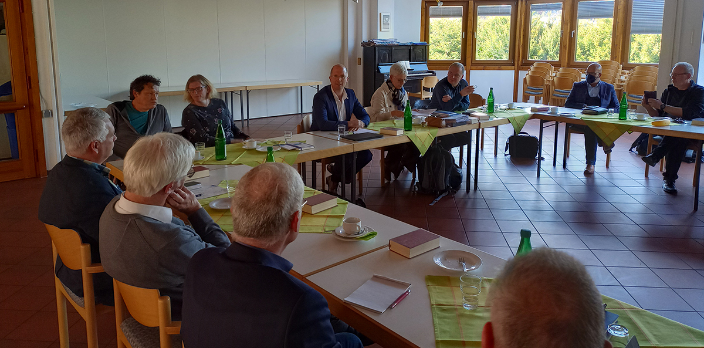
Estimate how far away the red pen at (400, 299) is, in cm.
179.7
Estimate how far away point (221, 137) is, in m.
3.828
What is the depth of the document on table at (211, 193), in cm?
300.6
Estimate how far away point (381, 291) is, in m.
1.827
